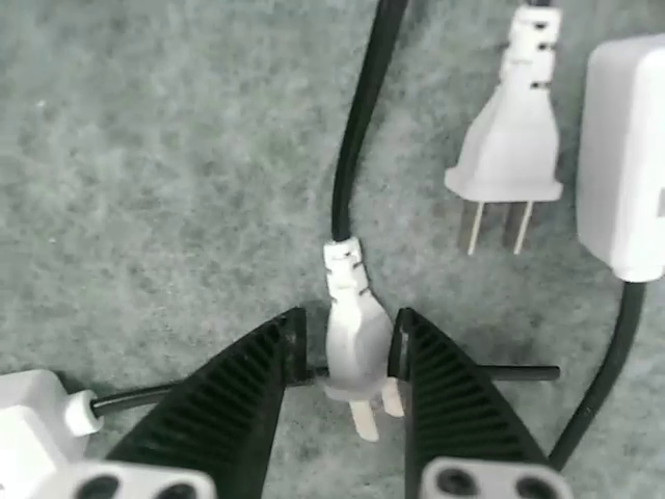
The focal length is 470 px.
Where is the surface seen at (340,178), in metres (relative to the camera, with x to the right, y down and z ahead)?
(-0.001, -0.017, 0.110)

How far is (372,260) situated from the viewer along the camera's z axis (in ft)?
0.40

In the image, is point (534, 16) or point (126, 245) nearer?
point (534, 16)

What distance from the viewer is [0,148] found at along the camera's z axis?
101 mm

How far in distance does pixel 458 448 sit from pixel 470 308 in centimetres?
5.6

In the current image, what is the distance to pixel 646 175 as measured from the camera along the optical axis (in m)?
0.10

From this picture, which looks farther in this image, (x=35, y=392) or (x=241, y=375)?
(x=35, y=392)

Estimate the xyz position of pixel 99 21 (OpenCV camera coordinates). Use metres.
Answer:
(-0.049, -0.046, 0.094)

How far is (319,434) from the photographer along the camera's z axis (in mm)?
144

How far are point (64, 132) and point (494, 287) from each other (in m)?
0.11

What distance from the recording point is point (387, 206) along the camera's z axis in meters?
0.12

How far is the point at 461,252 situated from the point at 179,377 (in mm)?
84

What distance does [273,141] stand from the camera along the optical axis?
0.352 ft

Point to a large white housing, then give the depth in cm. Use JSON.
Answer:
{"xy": [629, 156], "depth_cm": 9.9}

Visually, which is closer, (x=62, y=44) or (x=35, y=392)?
(x=62, y=44)

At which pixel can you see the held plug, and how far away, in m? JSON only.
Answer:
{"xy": [355, 334], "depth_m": 0.122}

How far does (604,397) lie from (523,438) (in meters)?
0.08

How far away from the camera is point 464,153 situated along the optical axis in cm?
10.8

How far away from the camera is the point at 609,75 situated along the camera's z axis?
9.9cm

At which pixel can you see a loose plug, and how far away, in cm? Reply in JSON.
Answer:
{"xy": [508, 152], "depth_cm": 10.1}
